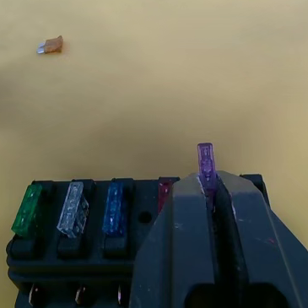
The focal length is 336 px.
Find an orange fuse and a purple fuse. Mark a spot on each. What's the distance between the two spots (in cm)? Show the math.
Orange fuse: at (50, 45), depth ≈ 25.9 cm
Purple fuse: at (206, 161), depth ≈ 10.1 cm
Offset across the image ≈ 13.9 cm
Depth offset = 25.9 − 10.1 = 15.8 cm
Total distance = √(offset across the image² + depth offset²) = √(13.9² + 15.8²) = 21.0 cm
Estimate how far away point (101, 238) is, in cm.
12.5
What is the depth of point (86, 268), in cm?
12.0
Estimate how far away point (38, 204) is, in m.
0.128
